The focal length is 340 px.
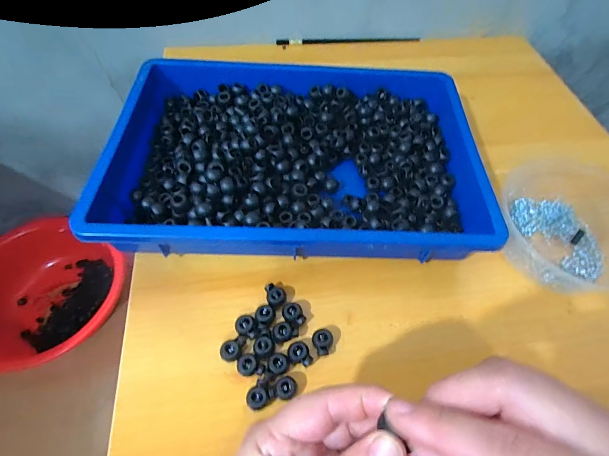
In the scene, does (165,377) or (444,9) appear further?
(444,9)

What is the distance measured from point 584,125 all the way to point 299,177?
0.410 m

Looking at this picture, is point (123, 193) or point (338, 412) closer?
point (338, 412)

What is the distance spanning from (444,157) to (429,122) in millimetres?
62

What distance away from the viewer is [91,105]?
1.893 ft

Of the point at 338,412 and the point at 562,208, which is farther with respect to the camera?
the point at 562,208

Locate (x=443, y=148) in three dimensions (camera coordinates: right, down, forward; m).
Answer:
(0.159, -0.091, 0.387)

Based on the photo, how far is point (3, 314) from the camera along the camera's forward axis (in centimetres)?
78.5

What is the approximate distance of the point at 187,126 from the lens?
0.388 metres

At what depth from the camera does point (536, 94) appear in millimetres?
488

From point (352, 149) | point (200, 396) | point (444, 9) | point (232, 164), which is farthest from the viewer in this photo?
point (444, 9)

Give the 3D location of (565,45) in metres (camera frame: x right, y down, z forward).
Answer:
(0.474, -0.331, 0.608)

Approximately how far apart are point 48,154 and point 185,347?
1.880 feet

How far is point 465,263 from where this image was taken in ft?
1.114

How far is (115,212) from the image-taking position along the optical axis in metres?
0.324

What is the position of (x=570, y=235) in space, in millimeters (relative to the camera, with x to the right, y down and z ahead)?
(280, 8, 352)

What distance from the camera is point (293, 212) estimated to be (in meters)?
0.350

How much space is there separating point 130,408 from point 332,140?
32.2cm

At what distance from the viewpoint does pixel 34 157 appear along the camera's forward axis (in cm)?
66.3

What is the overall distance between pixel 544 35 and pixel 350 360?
65.8 cm

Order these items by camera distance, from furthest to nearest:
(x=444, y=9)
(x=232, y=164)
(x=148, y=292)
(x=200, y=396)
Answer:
(x=444, y=9)
(x=232, y=164)
(x=148, y=292)
(x=200, y=396)

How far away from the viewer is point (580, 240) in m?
0.353

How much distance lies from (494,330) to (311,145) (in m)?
0.262
